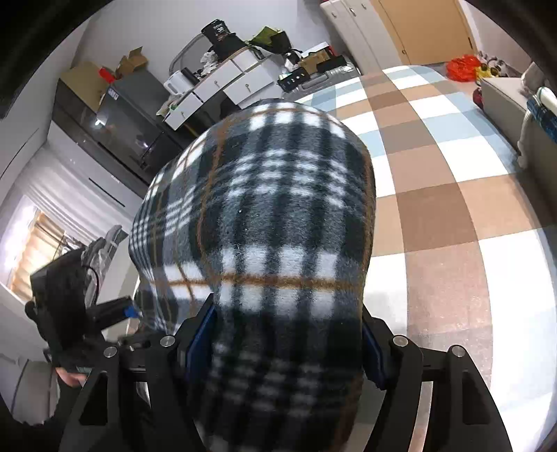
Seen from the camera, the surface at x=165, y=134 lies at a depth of 149.9 centimetres.
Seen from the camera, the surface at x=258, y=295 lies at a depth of 8.1 centimetres.
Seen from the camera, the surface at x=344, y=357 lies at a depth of 7.8 centimetres.
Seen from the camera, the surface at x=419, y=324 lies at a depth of 11.4 centimetres.
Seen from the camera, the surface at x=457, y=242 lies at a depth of 12.3 centimetres.
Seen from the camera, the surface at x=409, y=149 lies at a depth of 19.3 centimetres.
